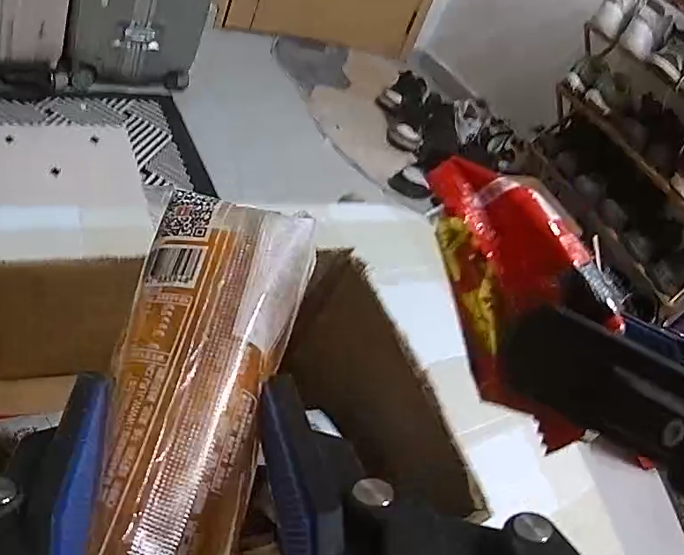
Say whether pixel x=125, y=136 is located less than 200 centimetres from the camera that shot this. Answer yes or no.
yes
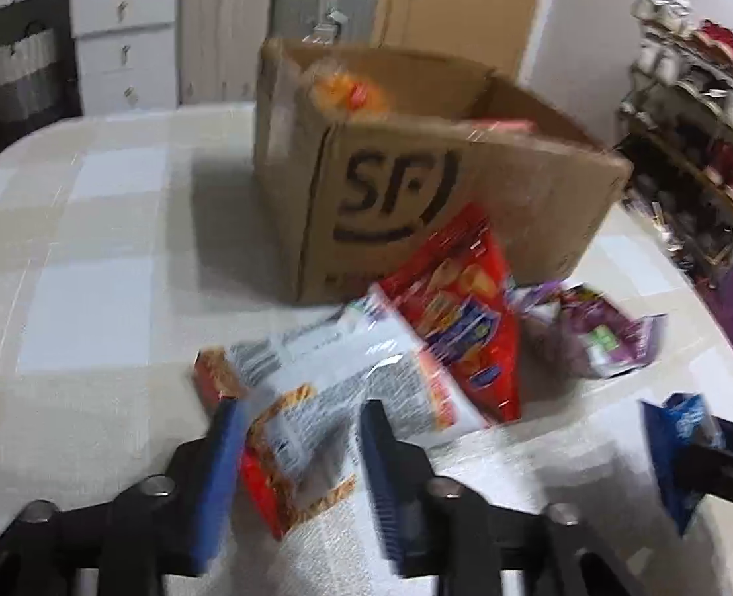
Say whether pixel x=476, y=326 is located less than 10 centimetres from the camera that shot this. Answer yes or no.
no
